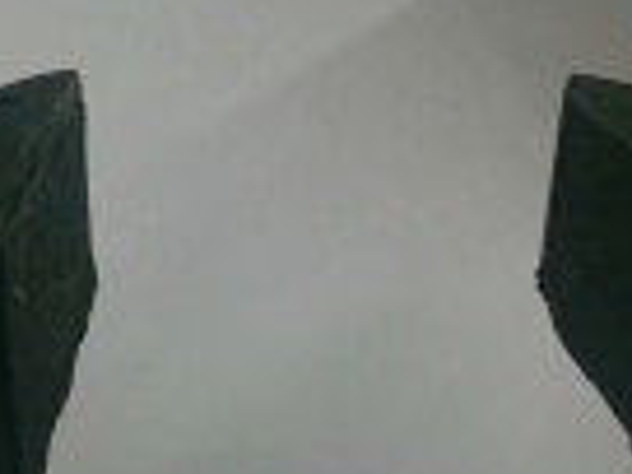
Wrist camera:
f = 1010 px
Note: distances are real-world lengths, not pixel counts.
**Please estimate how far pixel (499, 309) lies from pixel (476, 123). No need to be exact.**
Between pixel (499, 309) and pixel (476, 123), the distance is 0.05 meters.

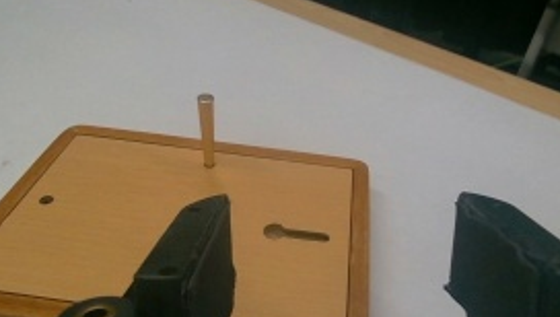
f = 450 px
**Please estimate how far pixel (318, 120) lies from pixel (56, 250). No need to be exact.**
Between pixel (318, 120) and pixel (56, 250), the distance is 0.19 meters.

